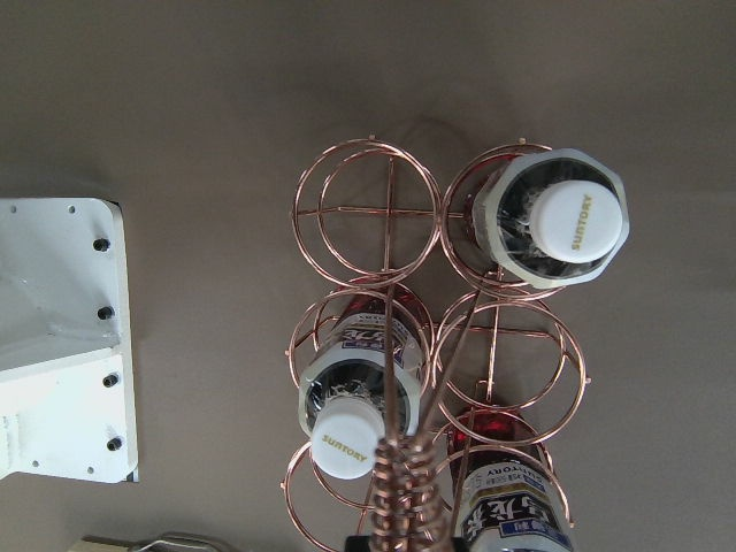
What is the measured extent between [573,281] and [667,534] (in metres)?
0.303

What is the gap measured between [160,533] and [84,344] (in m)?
0.200

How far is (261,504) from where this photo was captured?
47.2 cm

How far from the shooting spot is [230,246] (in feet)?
1.458

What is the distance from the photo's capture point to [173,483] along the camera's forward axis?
0.483 meters

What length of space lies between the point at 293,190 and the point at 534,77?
0.199 metres

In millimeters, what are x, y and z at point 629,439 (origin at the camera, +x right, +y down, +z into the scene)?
(201, 123, 410)

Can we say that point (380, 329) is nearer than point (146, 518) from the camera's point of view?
Yes

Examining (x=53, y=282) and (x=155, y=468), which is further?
(x=155, y=468)

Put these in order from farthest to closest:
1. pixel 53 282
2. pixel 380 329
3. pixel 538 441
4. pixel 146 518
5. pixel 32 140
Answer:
pixel 146 518
pixel 32 140
pixel 53 282
pixel 538 441
pixel 380 329

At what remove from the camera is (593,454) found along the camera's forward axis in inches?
16.42

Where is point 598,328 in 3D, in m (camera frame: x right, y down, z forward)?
(0.173, 0.037, 0.404)

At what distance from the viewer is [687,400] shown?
0.399m

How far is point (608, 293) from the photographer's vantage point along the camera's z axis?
0.399 meters

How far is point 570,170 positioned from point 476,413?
0.755 ft

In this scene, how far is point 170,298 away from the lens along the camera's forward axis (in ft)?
1.508

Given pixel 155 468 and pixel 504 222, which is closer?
pixel 504 222

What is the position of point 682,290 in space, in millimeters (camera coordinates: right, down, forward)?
(229, 8, 389)

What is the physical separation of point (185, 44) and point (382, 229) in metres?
0.217

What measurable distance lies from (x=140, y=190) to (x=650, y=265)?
1.338 ft

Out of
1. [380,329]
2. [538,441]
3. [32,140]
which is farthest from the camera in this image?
[32,140]

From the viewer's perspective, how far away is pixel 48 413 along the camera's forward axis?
46.1 cm

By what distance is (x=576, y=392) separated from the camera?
0.413 metres
